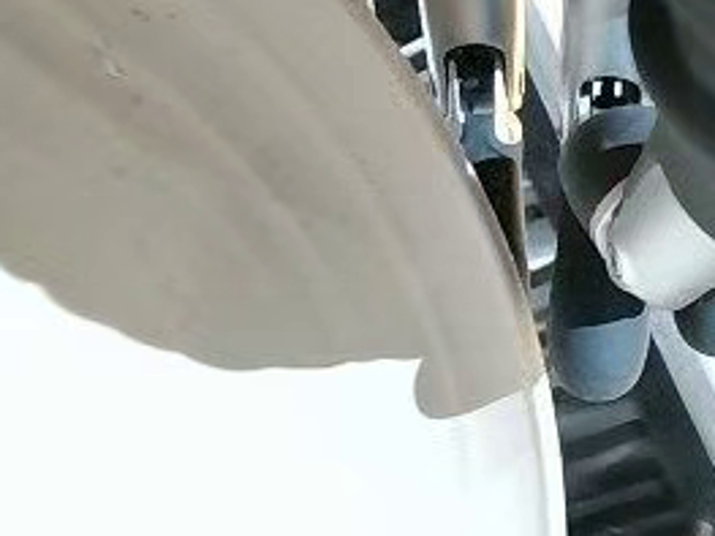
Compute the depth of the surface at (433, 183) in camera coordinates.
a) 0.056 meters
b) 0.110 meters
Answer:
b
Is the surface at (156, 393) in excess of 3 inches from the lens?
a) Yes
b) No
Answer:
a
